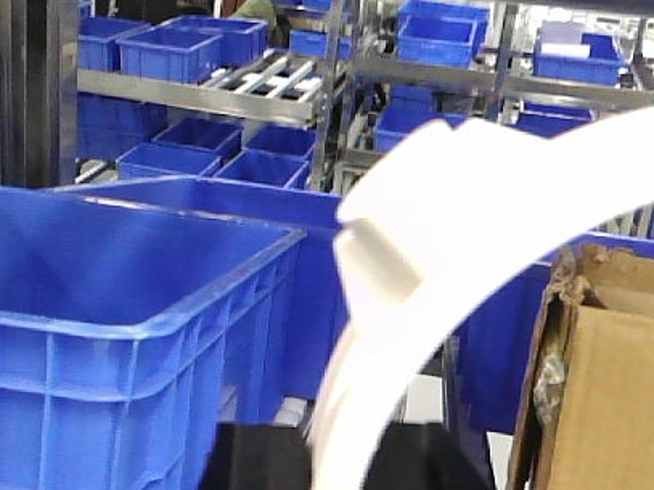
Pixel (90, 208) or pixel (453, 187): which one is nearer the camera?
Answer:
pixel (453, 187)
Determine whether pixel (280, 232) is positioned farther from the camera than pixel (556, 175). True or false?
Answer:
true
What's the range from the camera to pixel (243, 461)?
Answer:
10.0 centimeters
